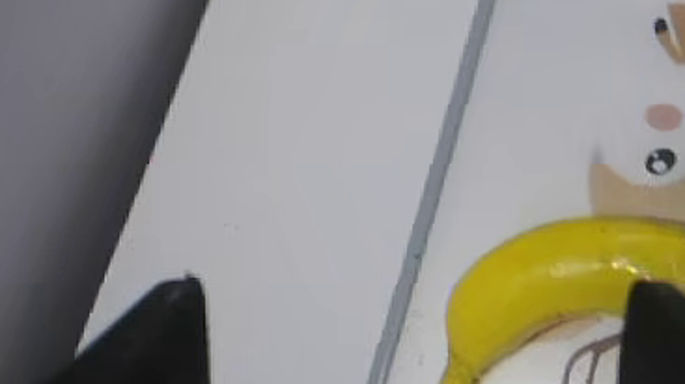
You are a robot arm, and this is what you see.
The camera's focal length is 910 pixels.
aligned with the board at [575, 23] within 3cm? No
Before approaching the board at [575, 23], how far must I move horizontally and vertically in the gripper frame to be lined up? Right 7.0cm, down 2.5cm
